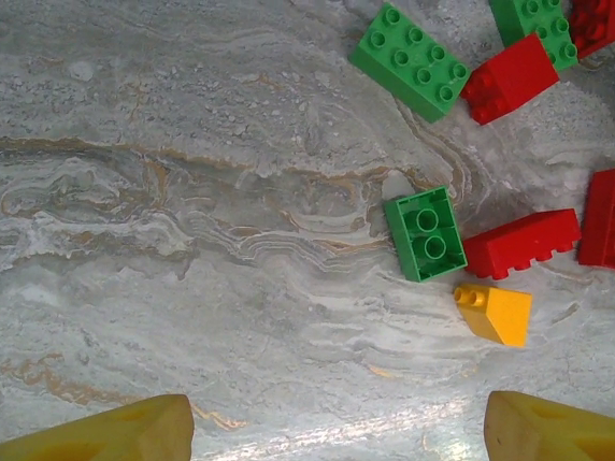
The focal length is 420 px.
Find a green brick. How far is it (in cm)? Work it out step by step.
Location: (396, 53)
Opposite edges: (368, 31), (456, 100)
Apparent size = √((456 - 368)² + (100 - 31)²) = 112 px
Physical size ≈ 6.2 cm
Distance from the camera = focal length × physical size / apparent size = 420 × 6.2 / 112 = 23.2 cm
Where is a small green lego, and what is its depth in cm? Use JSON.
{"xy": [520, 18], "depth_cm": 25.1}
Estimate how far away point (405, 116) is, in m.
0.255
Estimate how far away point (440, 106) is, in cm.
23.9
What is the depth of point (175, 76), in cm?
22.3
